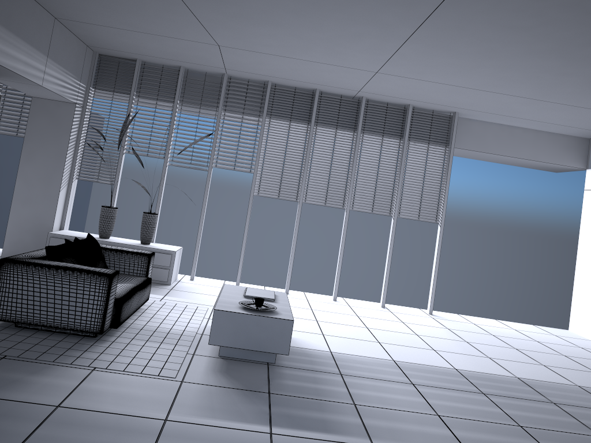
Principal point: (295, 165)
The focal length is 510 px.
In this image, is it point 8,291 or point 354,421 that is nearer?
point 354,421

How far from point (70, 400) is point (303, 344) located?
7.88 ft

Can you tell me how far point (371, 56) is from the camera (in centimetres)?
566

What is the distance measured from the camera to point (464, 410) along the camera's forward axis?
3755 millimetres

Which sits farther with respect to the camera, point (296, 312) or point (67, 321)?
point (296, 312)

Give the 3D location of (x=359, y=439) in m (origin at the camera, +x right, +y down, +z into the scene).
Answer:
(0.38, 1.63, 3.01)

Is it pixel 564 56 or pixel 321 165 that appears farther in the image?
pixel 321 165

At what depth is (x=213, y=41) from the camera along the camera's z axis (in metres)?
6.01

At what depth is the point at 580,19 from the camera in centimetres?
393

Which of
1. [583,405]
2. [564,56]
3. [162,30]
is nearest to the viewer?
[583,405]

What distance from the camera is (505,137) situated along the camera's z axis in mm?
8083

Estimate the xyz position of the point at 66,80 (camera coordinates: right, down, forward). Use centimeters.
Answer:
(-299, -110, 662)

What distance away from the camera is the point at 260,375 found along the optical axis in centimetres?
383

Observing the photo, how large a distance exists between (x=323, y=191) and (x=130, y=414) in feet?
16.5

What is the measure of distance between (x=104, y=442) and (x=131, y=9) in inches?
163

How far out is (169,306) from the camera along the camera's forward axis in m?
5.54

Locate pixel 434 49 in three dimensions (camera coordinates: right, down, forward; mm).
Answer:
(1397, -1158, 5118)

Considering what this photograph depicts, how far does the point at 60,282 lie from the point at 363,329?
133 inches

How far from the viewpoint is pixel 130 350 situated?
12.9ft

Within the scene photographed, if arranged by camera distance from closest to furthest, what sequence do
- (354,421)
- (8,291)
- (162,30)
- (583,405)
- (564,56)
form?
(354,421) < (8,291) < (583,405) < (564,56) < (162,30)

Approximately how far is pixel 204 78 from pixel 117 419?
572 centimetres

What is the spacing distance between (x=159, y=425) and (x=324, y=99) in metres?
5.63

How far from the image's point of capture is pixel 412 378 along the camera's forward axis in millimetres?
4348
